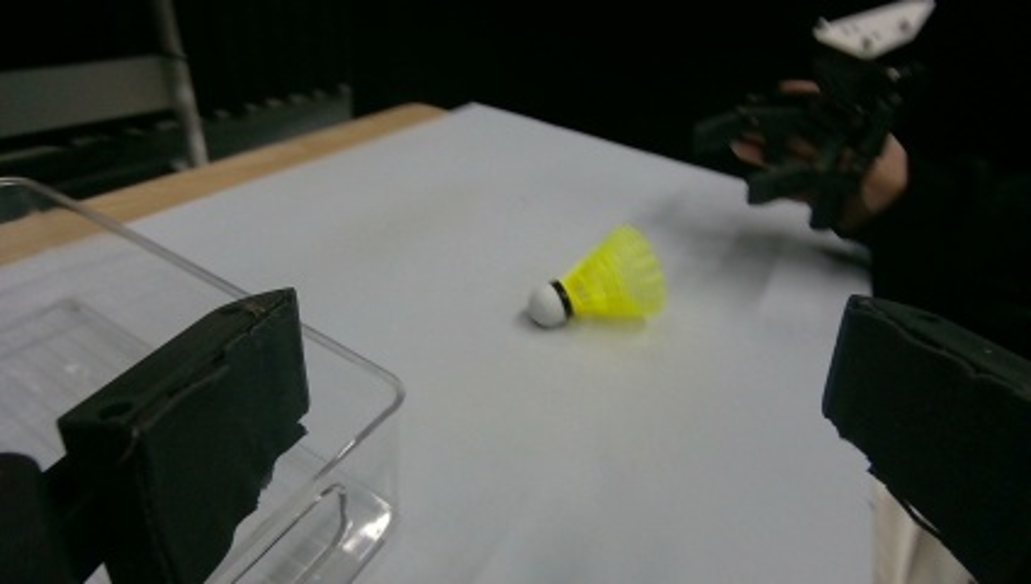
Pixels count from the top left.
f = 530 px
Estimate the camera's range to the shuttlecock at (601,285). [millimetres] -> roughly 337 millimetres
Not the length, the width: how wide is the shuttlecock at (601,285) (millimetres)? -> roughly 49 millimetres
